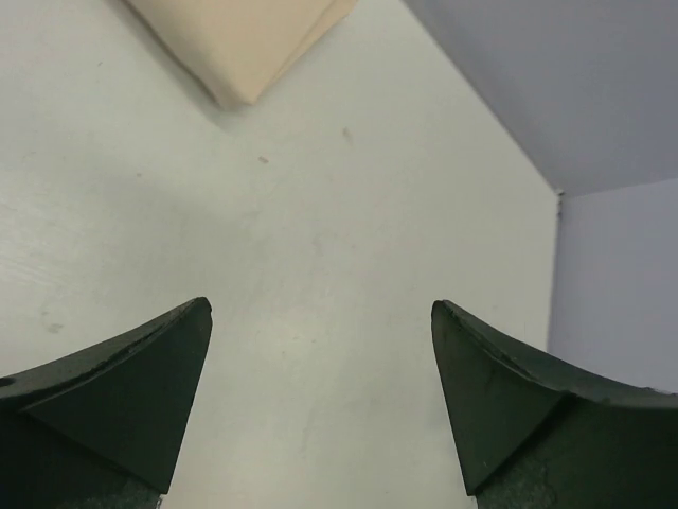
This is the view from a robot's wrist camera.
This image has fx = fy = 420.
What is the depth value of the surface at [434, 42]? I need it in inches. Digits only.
24.8

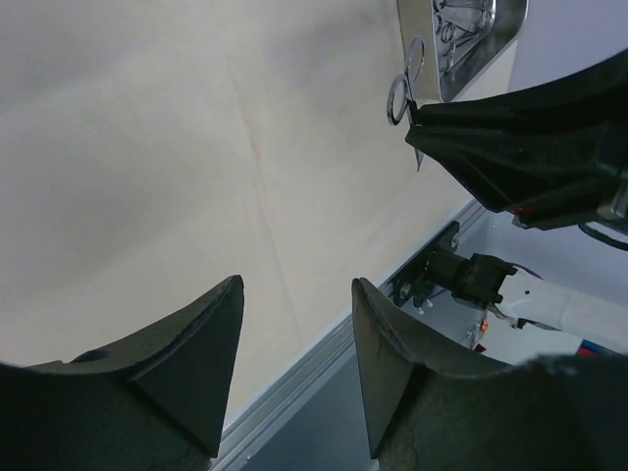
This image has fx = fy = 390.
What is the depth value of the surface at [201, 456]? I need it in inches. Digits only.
3.7

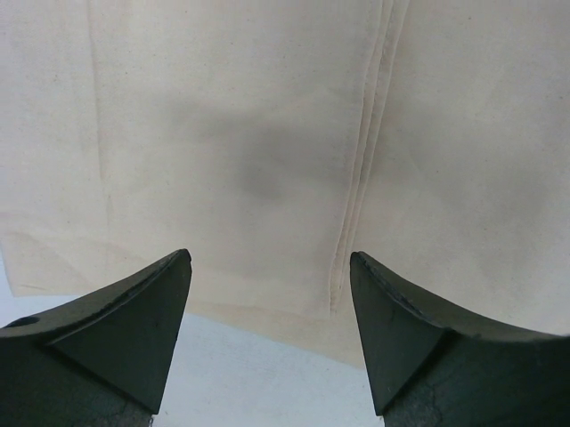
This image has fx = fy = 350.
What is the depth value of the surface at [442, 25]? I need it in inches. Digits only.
6.2

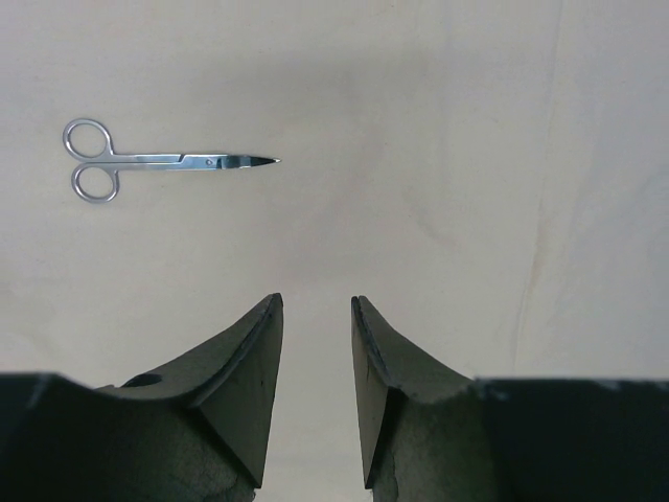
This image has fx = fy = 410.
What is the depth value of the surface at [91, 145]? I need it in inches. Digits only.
10.2

